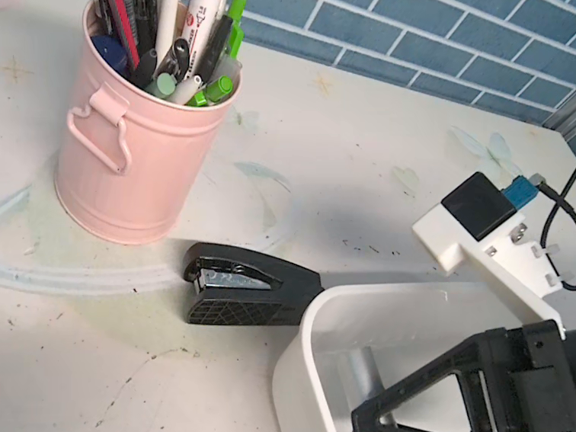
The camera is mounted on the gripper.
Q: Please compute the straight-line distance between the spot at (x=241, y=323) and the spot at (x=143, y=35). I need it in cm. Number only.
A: 18.3
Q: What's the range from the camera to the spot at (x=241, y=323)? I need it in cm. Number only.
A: 35.2
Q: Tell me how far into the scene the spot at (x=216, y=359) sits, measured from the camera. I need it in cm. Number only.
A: 32.7
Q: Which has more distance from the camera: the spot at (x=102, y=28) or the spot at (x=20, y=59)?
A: spot at (x=20, y=59)
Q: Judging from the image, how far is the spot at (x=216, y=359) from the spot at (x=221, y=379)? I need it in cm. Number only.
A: 1.4
